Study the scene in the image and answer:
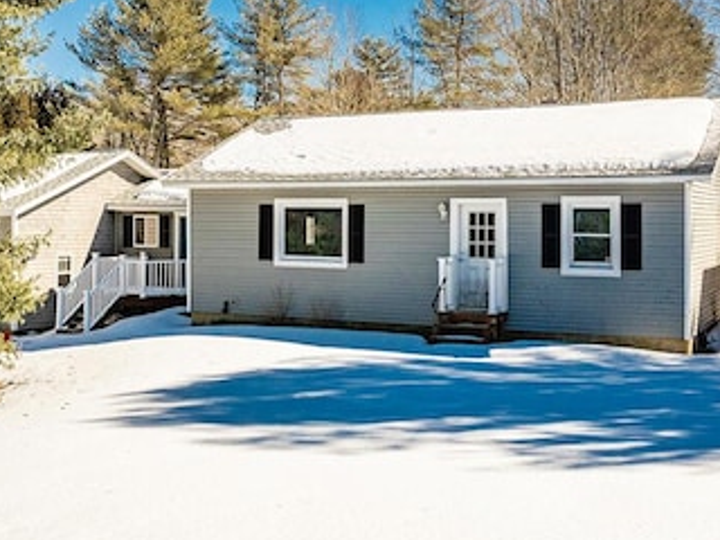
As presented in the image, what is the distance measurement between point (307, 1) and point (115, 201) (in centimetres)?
1589

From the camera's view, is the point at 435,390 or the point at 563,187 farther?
the point at 563,187

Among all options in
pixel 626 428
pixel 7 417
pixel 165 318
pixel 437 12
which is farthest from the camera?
pixel 437 12

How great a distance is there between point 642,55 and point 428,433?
2248cm

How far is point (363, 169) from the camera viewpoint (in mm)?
13662

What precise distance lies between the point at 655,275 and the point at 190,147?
2369 cm

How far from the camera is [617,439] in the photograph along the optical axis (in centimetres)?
645

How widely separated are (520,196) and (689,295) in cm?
278

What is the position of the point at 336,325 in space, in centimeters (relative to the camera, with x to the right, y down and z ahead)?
(-42, 92, 1411)

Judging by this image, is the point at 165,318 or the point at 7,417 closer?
the point at 7,417

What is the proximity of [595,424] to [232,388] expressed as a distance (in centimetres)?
382

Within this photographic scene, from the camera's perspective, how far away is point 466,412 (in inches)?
297

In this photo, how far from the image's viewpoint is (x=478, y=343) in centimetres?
1257

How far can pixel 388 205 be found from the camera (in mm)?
13691

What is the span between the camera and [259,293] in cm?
1462

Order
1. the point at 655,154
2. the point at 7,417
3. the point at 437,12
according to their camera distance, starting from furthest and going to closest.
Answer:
1. the point at 437,12
2. the point at 655,154
3. the point at 7,417

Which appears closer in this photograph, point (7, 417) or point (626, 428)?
point (626, 428)

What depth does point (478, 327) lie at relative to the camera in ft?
41.7

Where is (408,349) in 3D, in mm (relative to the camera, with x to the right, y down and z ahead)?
(671, 1117, 11899)

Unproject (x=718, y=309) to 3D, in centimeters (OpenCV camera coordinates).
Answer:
(647, 68, 1543)

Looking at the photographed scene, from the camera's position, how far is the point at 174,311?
16619 mm

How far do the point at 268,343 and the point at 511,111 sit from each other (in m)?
7.16

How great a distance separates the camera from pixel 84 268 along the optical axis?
18.0 meters
